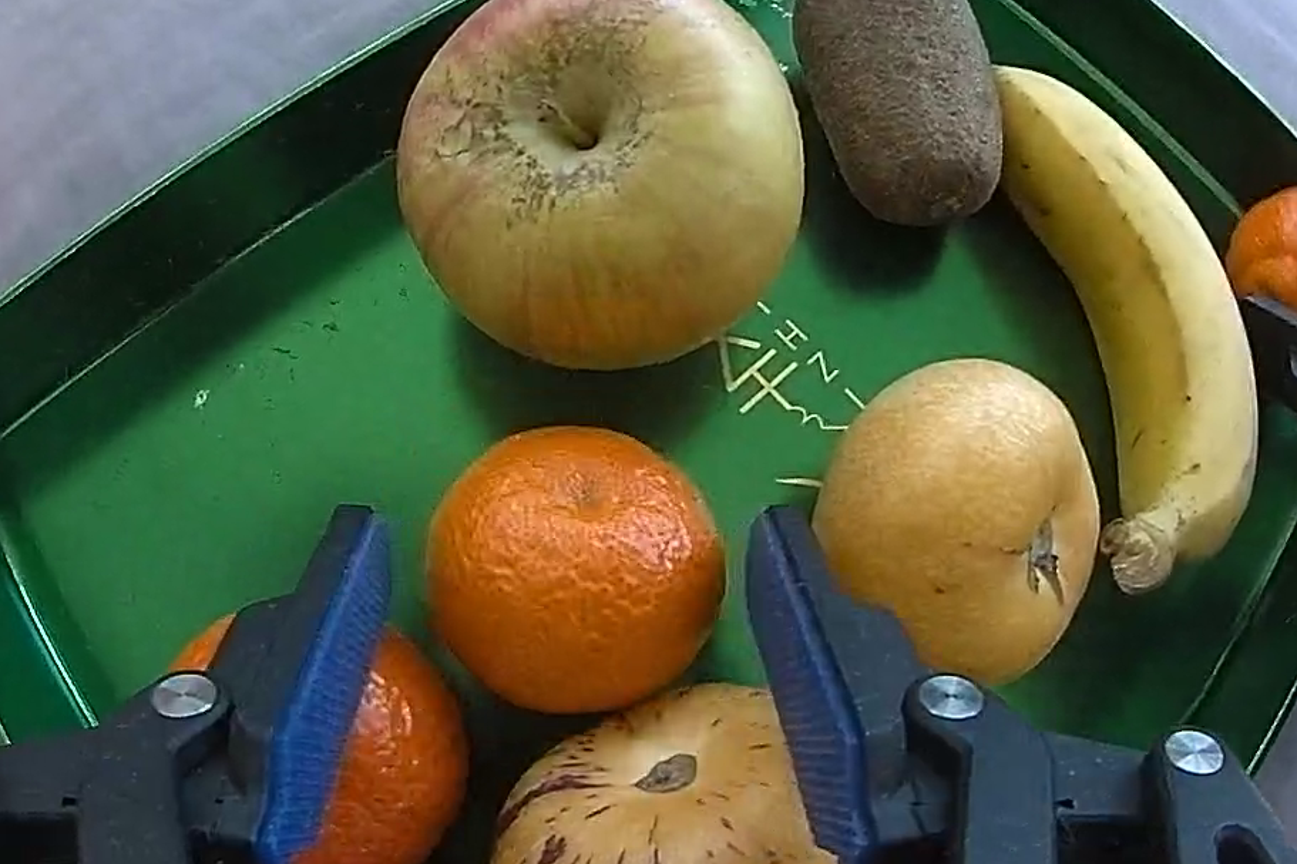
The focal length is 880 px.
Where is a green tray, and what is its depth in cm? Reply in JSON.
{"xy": [301, 141], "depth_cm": 17.0}
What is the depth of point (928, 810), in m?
0.061
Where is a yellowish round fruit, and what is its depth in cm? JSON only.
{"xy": [963, 518], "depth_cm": 11.2}
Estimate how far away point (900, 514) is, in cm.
11.4
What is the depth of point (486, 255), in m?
0.131
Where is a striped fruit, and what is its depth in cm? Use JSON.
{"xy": [671, 853], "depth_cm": 8.9}
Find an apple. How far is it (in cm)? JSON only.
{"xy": [600, 162], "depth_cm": 12.6}
